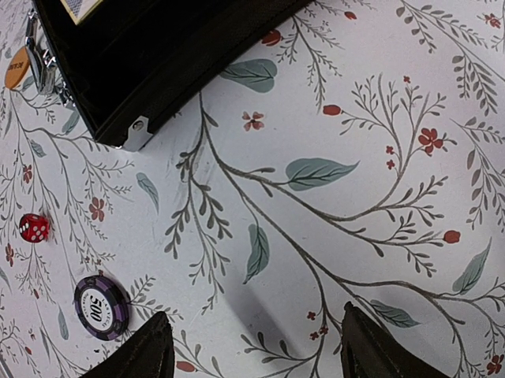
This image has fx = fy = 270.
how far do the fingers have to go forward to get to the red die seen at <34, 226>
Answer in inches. Still 2 inches.
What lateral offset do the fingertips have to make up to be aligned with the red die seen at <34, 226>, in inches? 6 inches to the left, roughly.
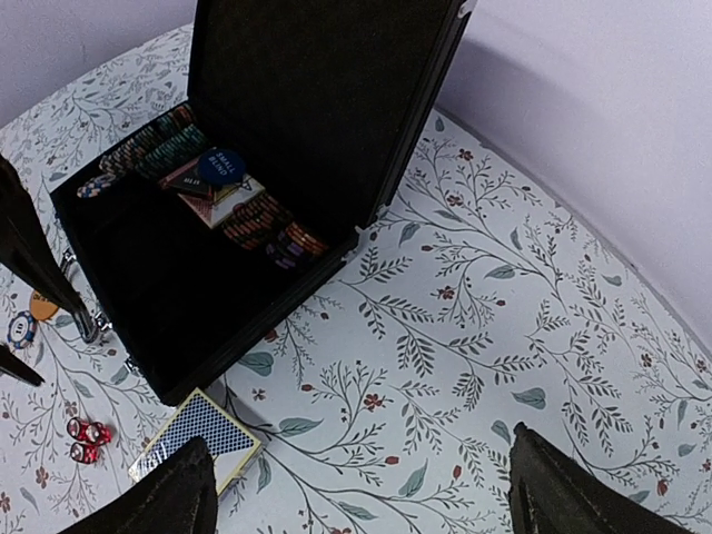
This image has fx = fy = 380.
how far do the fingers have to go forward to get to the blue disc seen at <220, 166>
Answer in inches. Still 11 inches.
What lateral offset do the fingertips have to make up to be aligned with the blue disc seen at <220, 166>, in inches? 5 inches to the left, roughly.
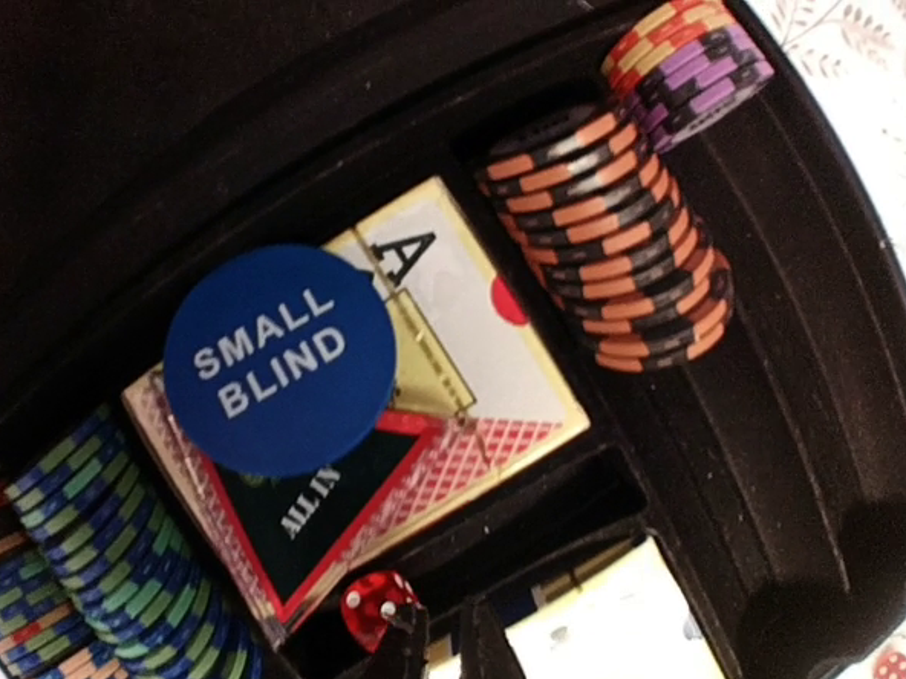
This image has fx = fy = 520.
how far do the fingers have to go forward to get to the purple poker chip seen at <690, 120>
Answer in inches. Still 2 inches.
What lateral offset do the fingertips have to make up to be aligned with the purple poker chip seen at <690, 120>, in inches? 2 inches to the right, roughly.
